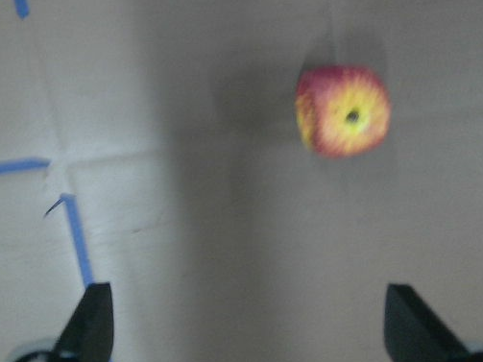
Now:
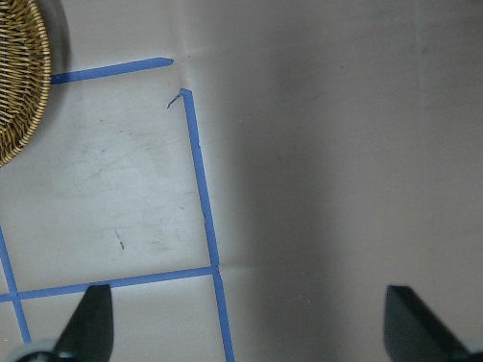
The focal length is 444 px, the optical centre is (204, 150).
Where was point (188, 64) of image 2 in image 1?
[70, 165]
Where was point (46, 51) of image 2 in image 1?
out of view
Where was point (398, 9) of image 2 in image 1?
hidden
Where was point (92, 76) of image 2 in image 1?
out of view
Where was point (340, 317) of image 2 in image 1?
out of view
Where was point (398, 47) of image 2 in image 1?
hidden
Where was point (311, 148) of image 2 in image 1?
[221, 261]
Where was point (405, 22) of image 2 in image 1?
hidden
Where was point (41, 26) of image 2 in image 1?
out of view
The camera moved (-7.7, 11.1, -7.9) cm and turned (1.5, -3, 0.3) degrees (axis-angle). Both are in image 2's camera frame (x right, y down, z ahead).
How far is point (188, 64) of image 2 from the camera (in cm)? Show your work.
Match in image 1: (70, 165)
Lens distortion: small
Without the rotation = (70, 165) rotated by (-1.5, 3, -0.3) degrees = (95, 177)
Disparity in y = 177 - 64 = 113 px
Pixels from centre = 177 - 150 = 27 px
Depth = (focal length · move down - pixels from centre · move ahead) / disparity = (444 · 11.1 - 27 · (-7.9)) / 113 = (4928.4 - (-213.3)) / 113 = 5141.7 / 113 = 45.5 cm
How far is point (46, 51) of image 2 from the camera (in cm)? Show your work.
Match in image 1: out of view, so can't triangulate
Estimated depth ≈ 42.4 cm
